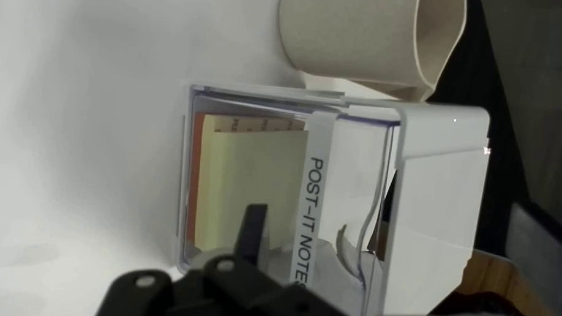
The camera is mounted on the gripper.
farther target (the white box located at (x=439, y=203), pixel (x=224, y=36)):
pixel (x=224, y=36)
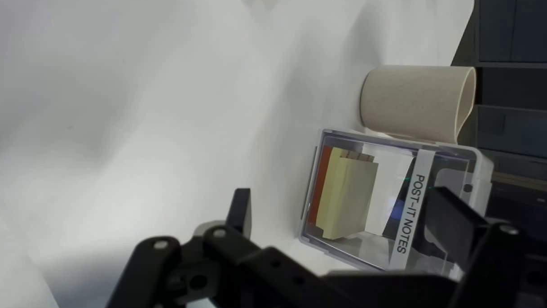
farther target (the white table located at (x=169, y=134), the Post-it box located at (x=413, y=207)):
the Post-it box
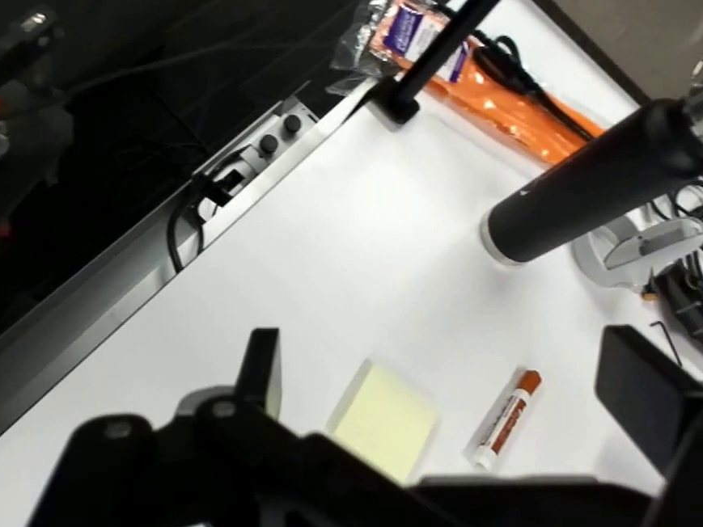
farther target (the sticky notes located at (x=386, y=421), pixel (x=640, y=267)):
pixel (x=640, y=267)
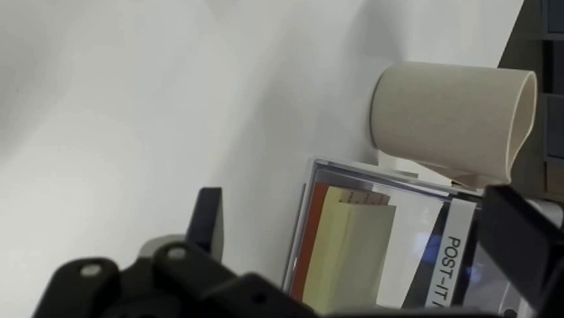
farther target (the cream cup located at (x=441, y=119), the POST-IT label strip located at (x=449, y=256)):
the cream cup
